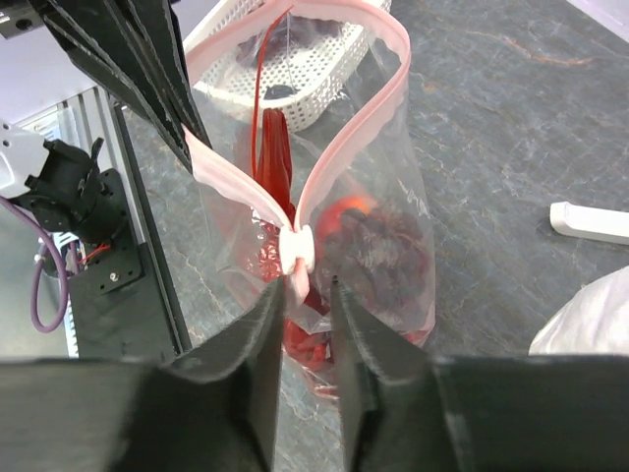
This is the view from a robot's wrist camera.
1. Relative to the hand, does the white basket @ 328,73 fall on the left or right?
Right
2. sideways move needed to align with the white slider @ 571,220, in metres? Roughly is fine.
Right 0.28m
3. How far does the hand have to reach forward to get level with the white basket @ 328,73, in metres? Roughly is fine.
0.39m
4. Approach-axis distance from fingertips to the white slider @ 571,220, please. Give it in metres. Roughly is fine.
0.20m
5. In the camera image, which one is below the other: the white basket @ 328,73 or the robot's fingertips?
The robot's fingertips
